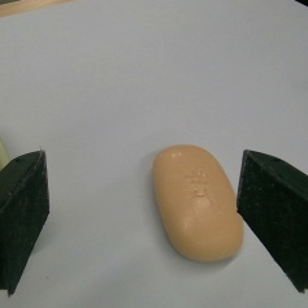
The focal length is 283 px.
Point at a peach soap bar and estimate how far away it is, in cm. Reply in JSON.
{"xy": [196, 200], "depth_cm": 19.1}
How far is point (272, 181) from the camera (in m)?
0.081
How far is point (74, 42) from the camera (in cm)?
34.0
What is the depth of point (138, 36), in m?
0.356
